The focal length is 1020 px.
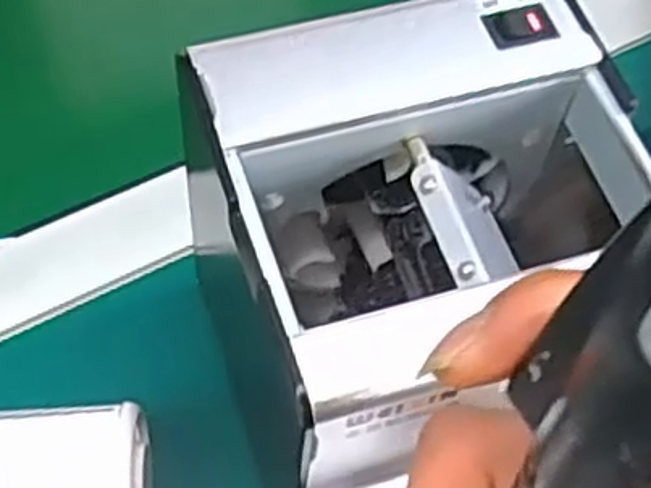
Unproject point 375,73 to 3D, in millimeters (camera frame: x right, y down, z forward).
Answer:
(15, -50, 300)

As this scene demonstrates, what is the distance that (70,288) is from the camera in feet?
1.401

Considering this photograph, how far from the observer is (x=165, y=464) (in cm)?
39.0

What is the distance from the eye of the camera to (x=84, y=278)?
430 millimetres

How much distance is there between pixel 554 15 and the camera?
0.317 meters

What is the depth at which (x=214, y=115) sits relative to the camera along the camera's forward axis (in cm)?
28.7

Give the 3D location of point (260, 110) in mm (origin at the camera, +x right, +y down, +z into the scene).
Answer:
(-18, -38, 289)

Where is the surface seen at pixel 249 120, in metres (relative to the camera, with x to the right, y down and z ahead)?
(-0.021, -0.035, 0.288)

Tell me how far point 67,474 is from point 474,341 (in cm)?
21.2

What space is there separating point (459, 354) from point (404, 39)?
0.562 feet

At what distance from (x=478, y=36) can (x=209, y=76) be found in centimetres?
8.3

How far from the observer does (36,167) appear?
25.33 inches

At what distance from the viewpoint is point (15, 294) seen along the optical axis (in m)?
0.428

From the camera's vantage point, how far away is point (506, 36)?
31.1cm

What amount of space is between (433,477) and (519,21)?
0.177 m

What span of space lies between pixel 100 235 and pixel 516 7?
0.214 meters

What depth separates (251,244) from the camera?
0.901 feet
